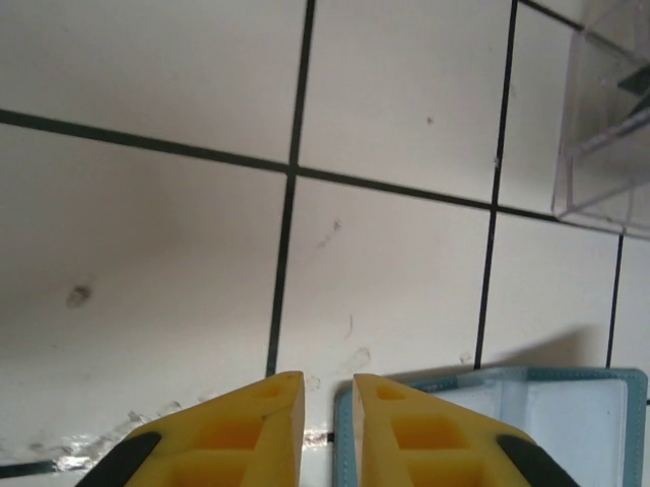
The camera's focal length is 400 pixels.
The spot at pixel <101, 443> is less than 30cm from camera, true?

yes

